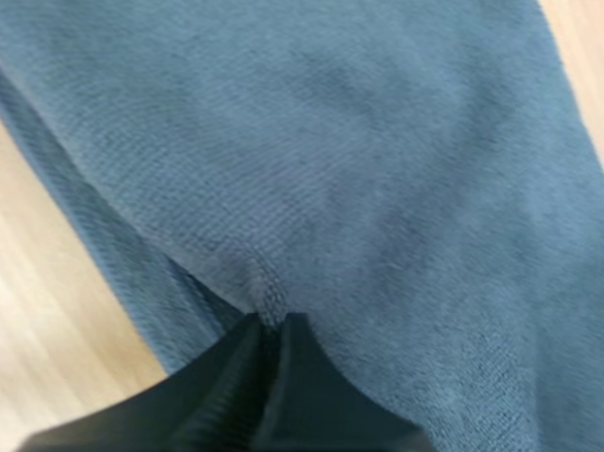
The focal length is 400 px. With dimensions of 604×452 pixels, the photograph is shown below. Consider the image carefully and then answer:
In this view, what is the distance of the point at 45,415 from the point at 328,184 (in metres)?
0.112

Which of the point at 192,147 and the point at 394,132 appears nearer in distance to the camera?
the point at 192,147

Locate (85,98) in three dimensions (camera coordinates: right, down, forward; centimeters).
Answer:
(-5.9, -3.5, 11.2)

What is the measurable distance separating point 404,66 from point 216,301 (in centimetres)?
10.6

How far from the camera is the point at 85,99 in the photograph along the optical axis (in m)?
0.112

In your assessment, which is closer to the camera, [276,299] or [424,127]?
[276,299]

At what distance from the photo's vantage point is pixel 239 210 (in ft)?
0.394

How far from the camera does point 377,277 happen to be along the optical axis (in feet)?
0.456

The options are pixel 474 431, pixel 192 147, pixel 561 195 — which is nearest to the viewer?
pixel 192 147

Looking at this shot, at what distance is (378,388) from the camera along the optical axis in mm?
133

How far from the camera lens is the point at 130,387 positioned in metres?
0.131

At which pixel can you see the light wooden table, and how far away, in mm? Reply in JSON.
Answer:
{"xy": [39, 335], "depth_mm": 124}

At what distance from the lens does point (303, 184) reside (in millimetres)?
130

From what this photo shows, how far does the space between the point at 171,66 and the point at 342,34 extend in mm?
59

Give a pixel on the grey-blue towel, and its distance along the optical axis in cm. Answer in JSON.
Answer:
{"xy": [374, 138], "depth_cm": 14.1}

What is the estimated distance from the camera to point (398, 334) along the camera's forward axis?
0.139 metres

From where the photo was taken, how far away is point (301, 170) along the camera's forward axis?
0.131 m

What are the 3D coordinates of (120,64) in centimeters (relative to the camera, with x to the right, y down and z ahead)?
(-5.3, -4.7, 11.8)

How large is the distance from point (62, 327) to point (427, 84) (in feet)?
0.490
